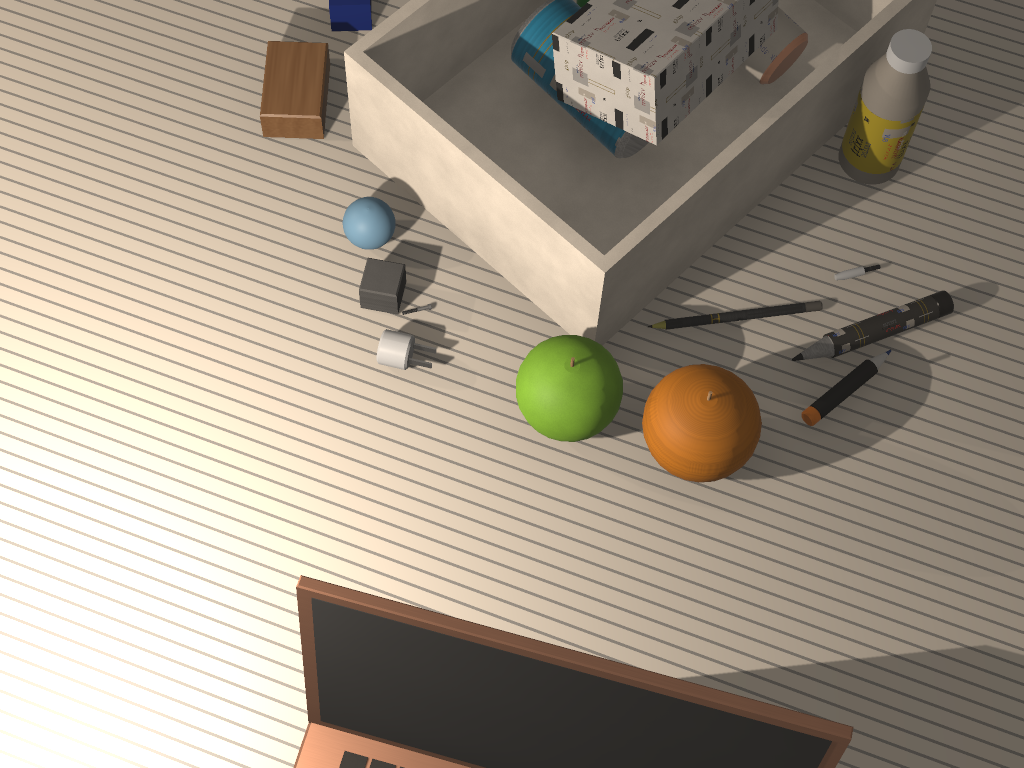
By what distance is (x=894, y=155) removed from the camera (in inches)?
52.58

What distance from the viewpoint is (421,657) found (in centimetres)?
102.2

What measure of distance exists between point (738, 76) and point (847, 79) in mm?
120

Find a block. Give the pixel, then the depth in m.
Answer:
(295, 90), 1.357 m

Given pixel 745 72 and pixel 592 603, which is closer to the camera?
pixel 592 603

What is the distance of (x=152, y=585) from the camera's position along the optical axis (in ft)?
3.952

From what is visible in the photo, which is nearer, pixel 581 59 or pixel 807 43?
pixel 581 59

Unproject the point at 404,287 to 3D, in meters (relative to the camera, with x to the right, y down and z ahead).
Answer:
(-0.081, -0.073, 1.311)

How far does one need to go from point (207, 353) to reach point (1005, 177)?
63.6cm

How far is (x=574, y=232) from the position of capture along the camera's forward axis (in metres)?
1.201

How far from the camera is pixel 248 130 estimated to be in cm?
137.5

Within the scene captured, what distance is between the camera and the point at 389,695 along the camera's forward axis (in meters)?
1.080

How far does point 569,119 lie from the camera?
4.543 ft

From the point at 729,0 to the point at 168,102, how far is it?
45.0 centimetres

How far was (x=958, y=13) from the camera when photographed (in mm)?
1447

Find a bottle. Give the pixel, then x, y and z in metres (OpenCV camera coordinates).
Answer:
[887,109], at (0.276, -0.202, 1.282)

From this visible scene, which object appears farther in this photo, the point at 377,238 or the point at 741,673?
the point at 377,238

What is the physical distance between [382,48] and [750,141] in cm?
27.9

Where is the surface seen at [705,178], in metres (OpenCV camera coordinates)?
(0.136, -0.144, 1.224)
